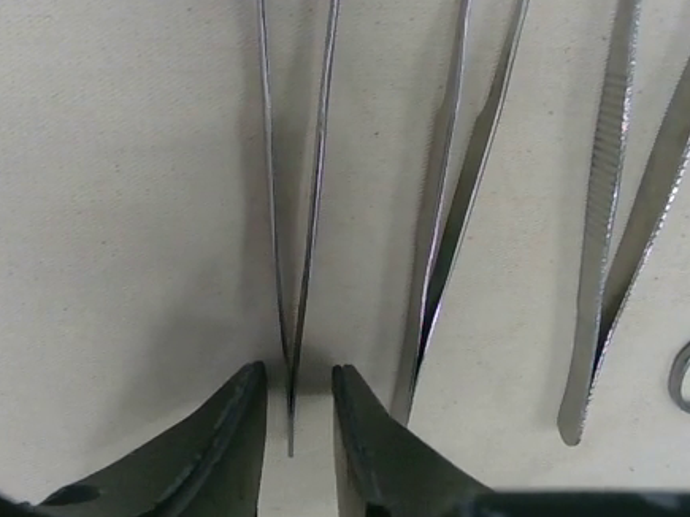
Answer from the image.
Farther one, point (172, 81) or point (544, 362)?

Point (544, 362)

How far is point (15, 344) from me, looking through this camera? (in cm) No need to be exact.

About 13 centimetres

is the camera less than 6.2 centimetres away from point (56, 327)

No

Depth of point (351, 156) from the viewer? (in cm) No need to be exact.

About 13 centimetres

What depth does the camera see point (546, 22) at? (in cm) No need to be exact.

About 13 centimetres

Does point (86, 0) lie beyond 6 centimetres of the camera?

Yes

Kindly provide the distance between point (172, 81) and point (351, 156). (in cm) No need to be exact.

About 4 centimetres

